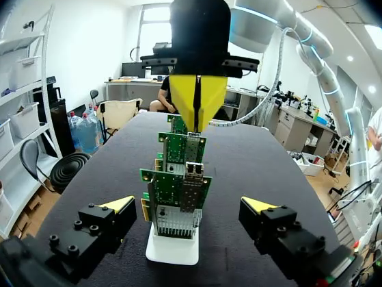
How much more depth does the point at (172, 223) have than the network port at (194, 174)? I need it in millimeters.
39 mm
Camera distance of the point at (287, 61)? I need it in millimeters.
2179 mm
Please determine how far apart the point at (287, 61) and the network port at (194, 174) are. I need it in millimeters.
3417 mm
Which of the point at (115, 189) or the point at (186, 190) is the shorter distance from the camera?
the point at (186, 190)
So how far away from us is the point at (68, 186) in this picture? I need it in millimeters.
229 mm
